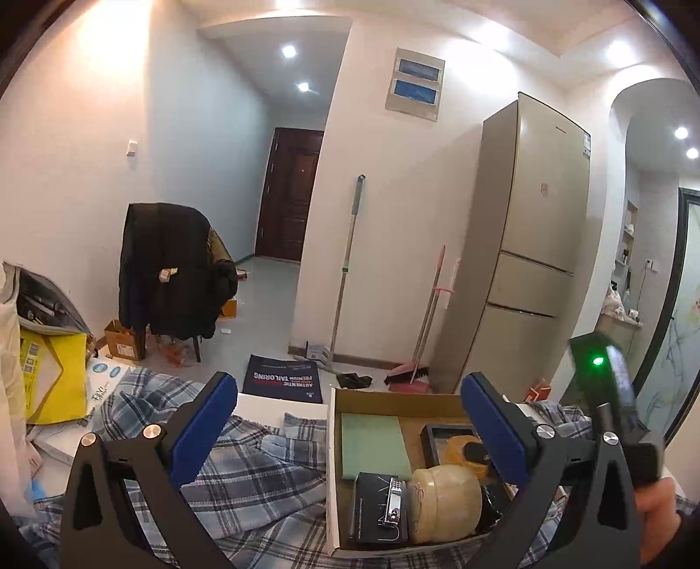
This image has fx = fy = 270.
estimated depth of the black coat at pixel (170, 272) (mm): 1039
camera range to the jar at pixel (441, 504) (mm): 139
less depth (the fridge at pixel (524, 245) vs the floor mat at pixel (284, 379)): fridge
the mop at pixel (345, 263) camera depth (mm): 1532
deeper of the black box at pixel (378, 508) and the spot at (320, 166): spot at (320, 166)
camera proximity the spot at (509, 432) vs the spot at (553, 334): spot at (509, 432)
